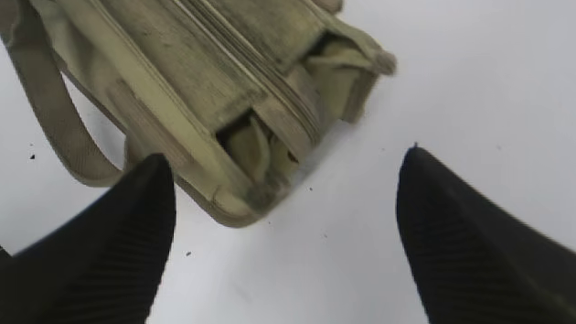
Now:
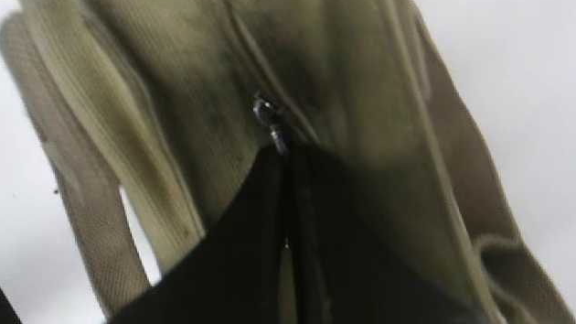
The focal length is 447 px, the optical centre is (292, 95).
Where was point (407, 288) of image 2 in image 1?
on the gripper
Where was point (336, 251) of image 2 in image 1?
on the gripper
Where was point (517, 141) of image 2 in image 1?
[351, 1]
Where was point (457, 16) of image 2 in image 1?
out of view
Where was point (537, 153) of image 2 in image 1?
[366, 4]
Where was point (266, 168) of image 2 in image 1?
on the gripper
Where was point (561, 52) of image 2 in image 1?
out of view
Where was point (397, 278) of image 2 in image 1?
on the gripper
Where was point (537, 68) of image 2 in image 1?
out of view
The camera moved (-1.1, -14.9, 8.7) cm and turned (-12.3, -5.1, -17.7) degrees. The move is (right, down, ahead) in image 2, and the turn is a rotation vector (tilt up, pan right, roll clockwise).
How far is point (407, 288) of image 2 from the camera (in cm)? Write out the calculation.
Match in image 1: it moves with the camera, so can't triangulate
Estimated depth ≈ 6.3 cm
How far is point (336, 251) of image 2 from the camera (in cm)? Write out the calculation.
Match in image 1: it moves with the camera, so can't triangulate
Estimated depth ≈ 7.4 cm
